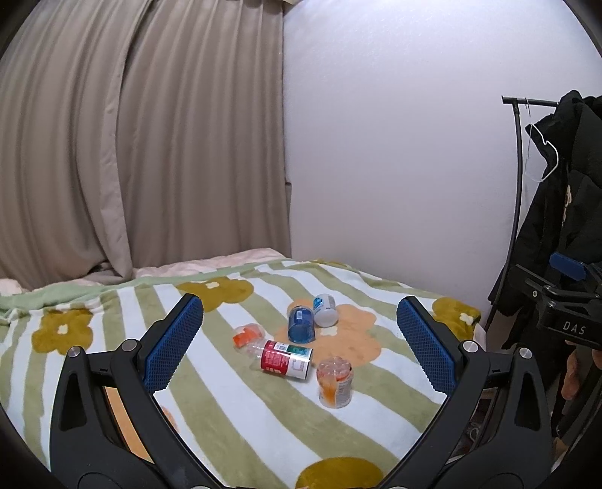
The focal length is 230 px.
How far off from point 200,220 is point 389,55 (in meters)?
1.229

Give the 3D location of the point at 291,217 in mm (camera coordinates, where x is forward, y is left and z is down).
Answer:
(1395, 58, -88)

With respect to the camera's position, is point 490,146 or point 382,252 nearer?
point 490,146

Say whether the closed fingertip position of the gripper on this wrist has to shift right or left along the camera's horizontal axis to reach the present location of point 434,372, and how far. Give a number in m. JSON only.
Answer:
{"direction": "right", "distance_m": 0.052}

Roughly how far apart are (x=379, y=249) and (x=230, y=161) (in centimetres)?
89.1

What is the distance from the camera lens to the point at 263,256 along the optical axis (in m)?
1.218

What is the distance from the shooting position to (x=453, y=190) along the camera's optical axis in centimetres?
70.4

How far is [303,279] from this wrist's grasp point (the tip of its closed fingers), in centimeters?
66.8

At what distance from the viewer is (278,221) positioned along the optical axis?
1.400 metres

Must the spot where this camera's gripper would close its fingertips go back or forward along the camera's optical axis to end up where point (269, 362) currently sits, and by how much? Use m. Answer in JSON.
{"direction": "forward", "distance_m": 0.274}

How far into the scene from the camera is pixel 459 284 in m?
0.721

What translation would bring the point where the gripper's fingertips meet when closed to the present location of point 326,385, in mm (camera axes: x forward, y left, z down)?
(185, -41, 216)

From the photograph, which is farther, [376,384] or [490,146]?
[490,146]

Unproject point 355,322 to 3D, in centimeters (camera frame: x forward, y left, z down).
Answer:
(57.0, -14.3, 24.0)

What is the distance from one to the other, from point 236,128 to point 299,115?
1.208 ft

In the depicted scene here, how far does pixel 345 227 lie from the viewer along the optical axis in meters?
1.112

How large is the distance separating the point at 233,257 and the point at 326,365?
934 mm

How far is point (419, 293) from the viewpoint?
2.262 ft

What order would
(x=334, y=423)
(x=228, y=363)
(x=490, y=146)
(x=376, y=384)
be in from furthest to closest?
(x=490, y=146)
(x=228, y=363)
(x=376, y=384)
(x=334, y=423)

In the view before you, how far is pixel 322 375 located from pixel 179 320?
32.4cm

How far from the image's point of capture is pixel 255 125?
1.233 metres

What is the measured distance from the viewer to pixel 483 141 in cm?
57.8

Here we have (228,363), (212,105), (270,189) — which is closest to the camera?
(228,363)

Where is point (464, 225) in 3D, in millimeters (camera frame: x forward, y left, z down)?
(691, -588, -22)

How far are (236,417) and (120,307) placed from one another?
50.8 cm

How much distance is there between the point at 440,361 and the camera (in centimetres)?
6.4

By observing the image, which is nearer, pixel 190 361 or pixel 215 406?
pixel 215 406
